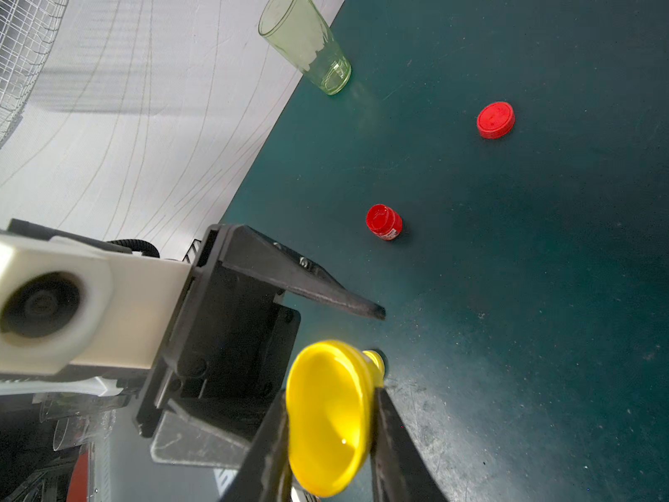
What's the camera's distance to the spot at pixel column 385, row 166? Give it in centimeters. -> 38 cm
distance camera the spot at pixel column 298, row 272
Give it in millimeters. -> 135 mm
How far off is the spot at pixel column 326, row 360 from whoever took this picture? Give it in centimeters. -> 9 cm
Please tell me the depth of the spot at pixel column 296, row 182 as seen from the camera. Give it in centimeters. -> 48 cm
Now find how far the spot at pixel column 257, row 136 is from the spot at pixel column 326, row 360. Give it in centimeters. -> 58 cm
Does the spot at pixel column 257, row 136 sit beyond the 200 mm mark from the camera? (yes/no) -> yes
